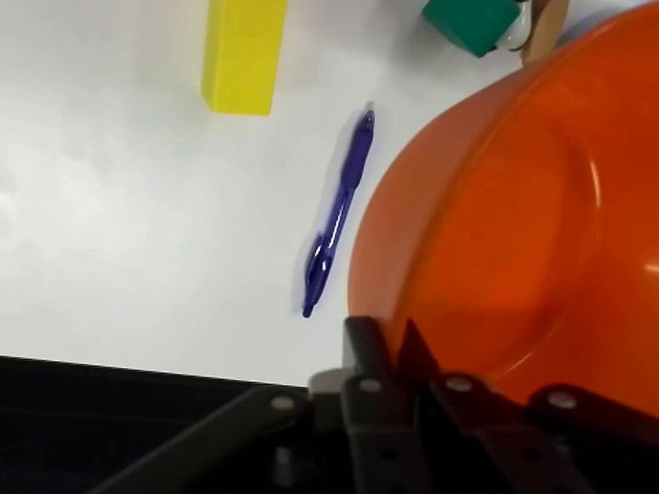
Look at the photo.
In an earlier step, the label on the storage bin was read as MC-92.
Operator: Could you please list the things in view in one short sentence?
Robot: I can see an orange bowl, a purple pen, a yellow block, a green block, some partly hidden items beside it, and a black gripper.
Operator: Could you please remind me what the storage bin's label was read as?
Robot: The storage bin's label was read as MC-92.
Operator: Give the depth of the yellow block near <243, 43> relative to the camera. Roughly is fine.
Robot: 283 mm.
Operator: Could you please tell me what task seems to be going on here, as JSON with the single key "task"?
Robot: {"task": "gripping or handling an orange bowl by its rim"}
Operator: By how much does the camera's distance to the purple pen near <340, 211> exceed its distance to the green block near <473, 9>? Roughly is fine.
Robot: 58 mm.
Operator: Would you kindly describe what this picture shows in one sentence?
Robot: A black gripper is at the rim of a large orange bowl above a white surface, with a purple pen, a yellow block, a green block and a few partly hidden items nearby.
Operator: What depth would a depth sensor at the camera report for pixel <33, 427>? Roughly is fine.
Robot: 1378 mm.
Operator: What is the depth value of pixel <637, 385>? Roughly is fine.
Robot: 235 mm.
